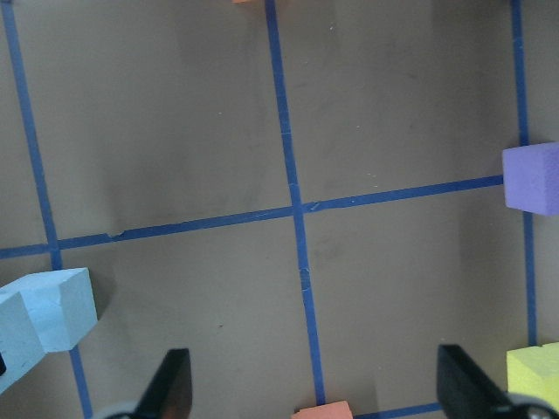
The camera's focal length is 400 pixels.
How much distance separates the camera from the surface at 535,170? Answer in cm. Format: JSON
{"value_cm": 36.1}
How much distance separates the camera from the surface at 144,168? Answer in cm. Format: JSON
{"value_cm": 39.6}
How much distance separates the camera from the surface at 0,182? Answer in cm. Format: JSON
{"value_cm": 39.1}
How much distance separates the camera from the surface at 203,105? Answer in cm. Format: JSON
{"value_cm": 39.1}
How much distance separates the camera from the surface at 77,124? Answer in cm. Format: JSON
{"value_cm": 38.8}
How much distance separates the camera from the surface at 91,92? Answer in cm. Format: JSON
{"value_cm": 38.4}
